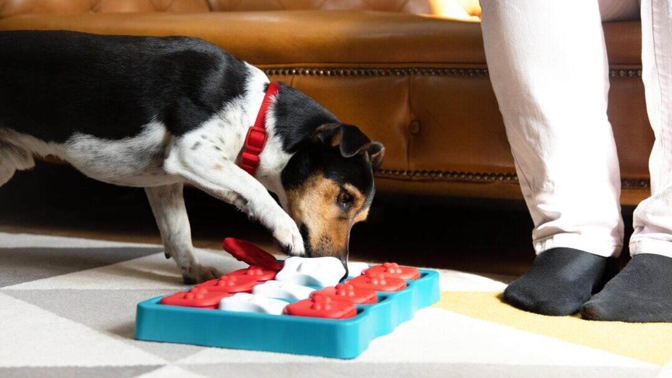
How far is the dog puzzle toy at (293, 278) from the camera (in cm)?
232.7
